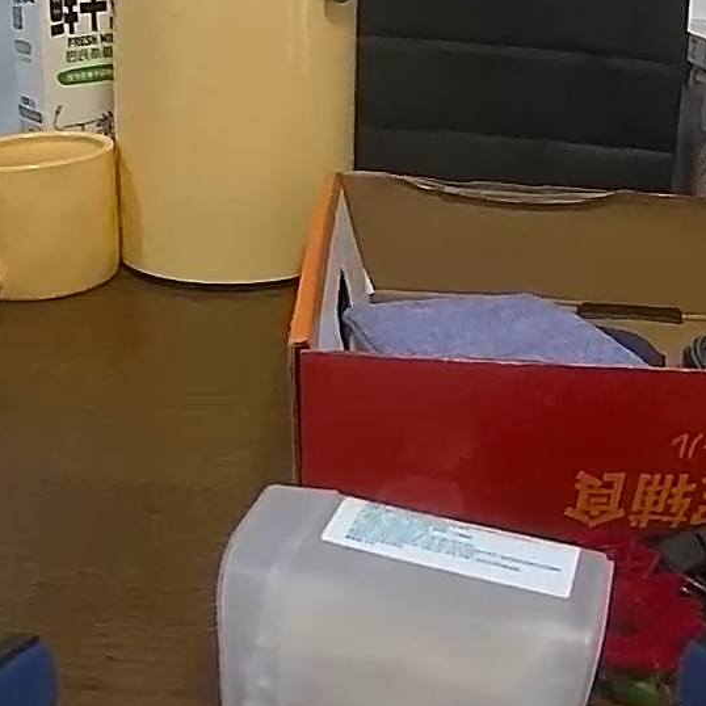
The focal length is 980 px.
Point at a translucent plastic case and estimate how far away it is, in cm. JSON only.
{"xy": [416, 641], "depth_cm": 20.3}
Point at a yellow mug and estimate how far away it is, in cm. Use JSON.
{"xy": [22, 221], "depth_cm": 49.9}
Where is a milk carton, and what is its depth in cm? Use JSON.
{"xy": [68, 11], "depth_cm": 55.4}
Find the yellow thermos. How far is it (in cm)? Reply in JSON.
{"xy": [232, 50], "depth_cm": 48.7}
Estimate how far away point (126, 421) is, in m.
0.40
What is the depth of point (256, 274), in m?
0.54
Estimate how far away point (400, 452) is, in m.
0.30
